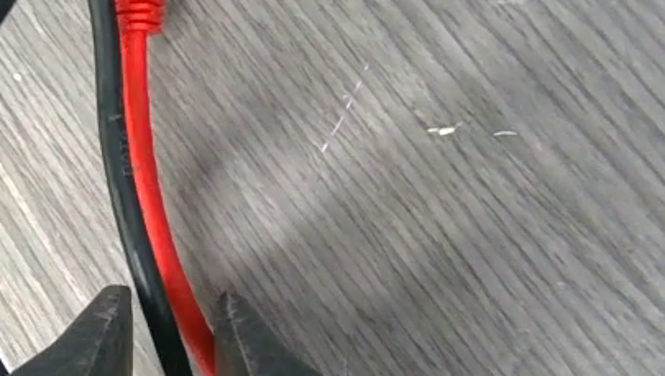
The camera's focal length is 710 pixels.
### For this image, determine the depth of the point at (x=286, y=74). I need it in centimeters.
15.1cm

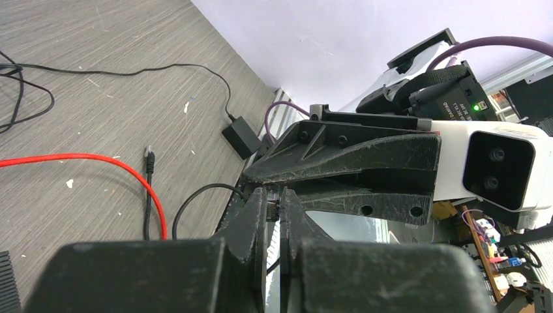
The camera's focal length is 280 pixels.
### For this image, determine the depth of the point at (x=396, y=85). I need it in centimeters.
34.2cm

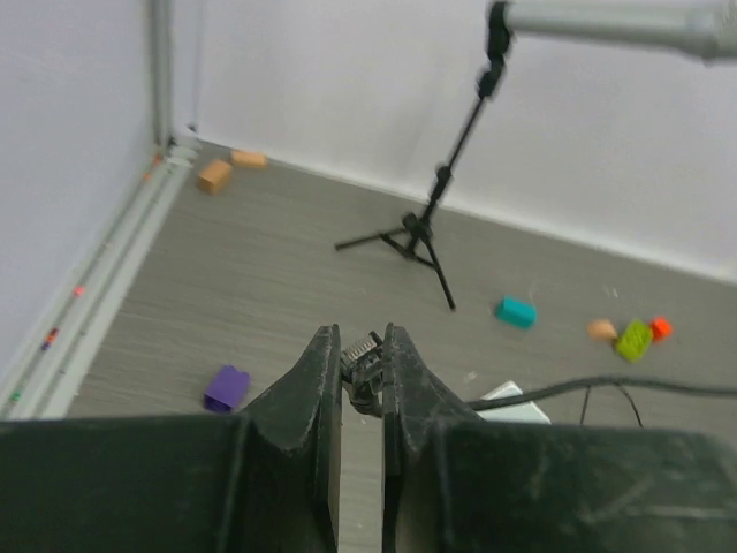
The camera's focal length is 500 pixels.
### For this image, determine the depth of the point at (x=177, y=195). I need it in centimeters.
69.8cm

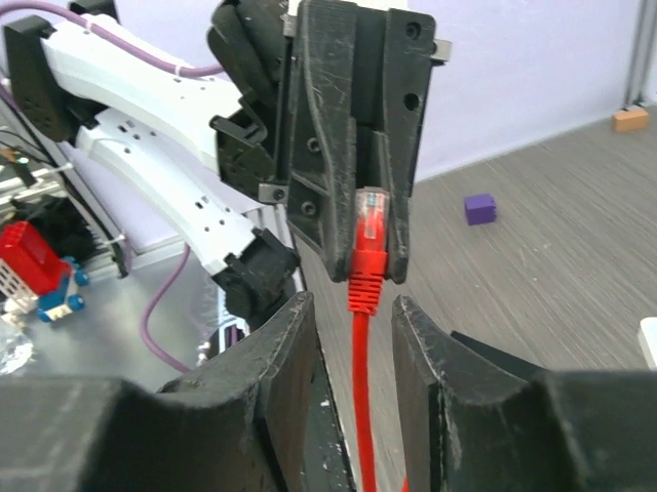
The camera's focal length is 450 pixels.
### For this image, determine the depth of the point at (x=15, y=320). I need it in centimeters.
76.0cm

